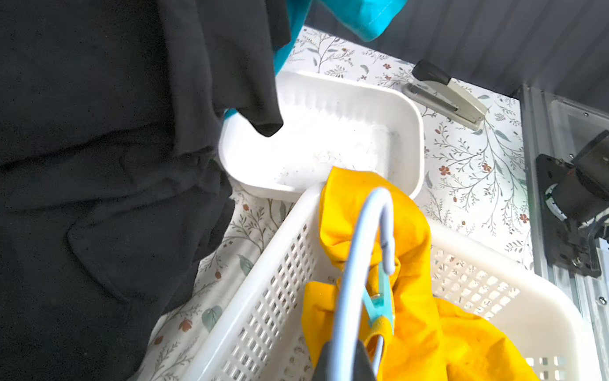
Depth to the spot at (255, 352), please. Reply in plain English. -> About 9.6 in from the camera.
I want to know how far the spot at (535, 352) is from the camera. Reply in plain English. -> It's roughly 9.4 in from the lens.
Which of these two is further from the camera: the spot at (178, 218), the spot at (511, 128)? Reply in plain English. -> The spot at (511, 128) is the farther one.
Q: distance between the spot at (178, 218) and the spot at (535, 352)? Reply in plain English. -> I get 14.2 in.
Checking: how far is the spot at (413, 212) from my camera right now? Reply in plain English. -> Depth: 10.6 in.
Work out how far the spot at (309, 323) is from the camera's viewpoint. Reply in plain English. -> It's roughly 10.9 in from the lens.
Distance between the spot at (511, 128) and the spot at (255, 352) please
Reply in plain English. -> ~21.4 in
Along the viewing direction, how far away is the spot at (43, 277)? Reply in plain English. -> Roughly 10.6 in from the viewpoint.
